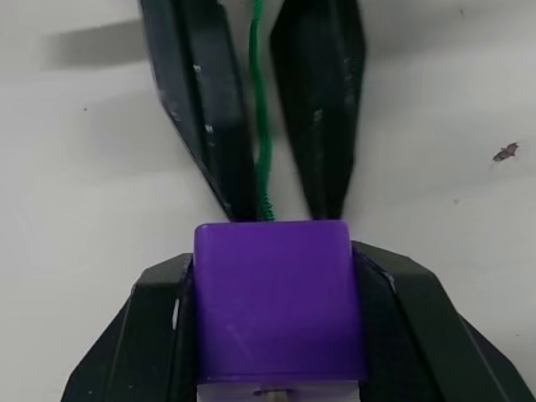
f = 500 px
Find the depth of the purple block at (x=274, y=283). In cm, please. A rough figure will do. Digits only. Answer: 8
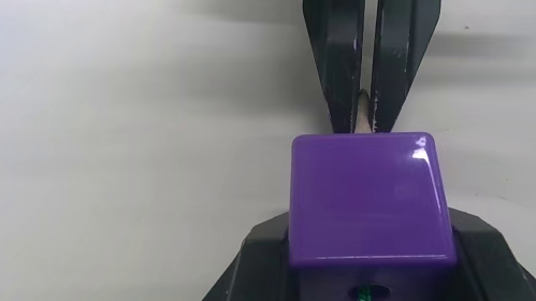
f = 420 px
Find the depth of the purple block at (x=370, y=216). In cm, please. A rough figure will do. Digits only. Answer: 8
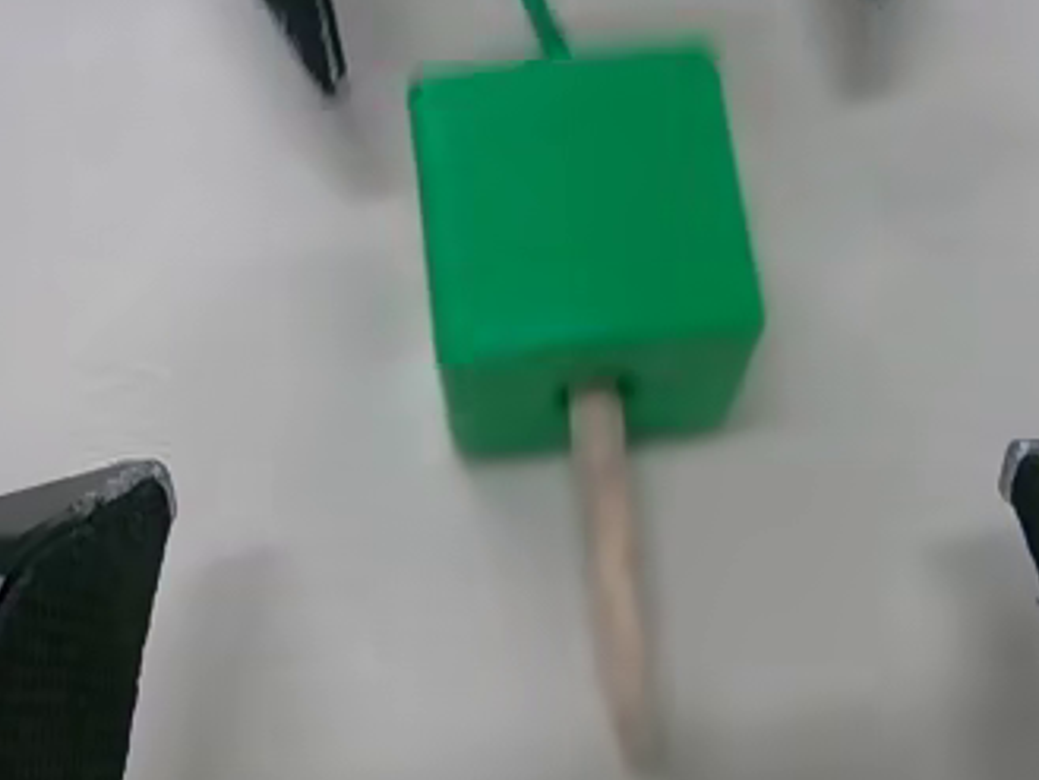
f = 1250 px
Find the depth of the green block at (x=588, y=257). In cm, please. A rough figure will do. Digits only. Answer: 10
